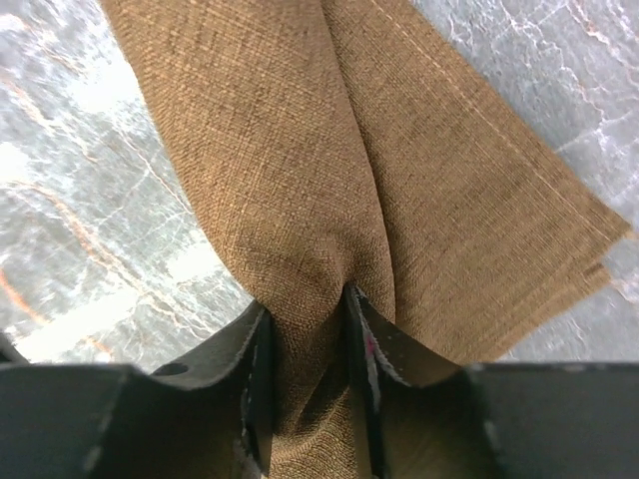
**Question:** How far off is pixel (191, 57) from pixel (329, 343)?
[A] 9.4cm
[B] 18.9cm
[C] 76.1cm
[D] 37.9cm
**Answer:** A

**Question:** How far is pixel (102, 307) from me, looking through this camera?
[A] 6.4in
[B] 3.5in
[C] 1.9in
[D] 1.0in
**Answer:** A

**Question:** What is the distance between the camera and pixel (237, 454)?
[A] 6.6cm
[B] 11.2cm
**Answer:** A

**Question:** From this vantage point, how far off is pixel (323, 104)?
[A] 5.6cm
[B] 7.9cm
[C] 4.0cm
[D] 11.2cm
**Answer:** D

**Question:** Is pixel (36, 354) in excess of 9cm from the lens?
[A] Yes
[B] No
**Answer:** A

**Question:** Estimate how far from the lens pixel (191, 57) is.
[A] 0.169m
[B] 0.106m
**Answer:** B

